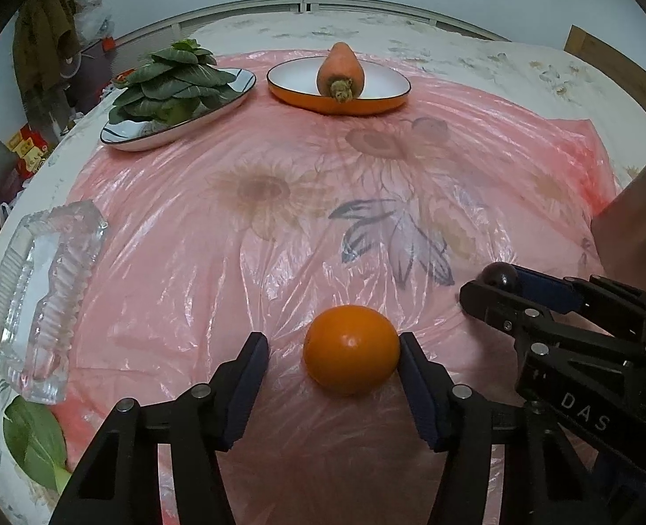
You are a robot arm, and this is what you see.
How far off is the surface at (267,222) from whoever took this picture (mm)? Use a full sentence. The range from the camera to the surface at (267,222) is 150 mm.
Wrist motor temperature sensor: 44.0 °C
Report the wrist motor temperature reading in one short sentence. The wrist motor temperature is 44.0 °C.
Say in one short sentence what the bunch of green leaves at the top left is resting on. The bunch of green leaves is resting on a white dish with a dark rim.
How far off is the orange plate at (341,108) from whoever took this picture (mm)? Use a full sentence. Relative to the camera, the orange plate at (341,108) sits at a depth of 229 mm.
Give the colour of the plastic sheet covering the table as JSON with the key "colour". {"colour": "pink"}
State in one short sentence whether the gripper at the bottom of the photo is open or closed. The gripper is open.
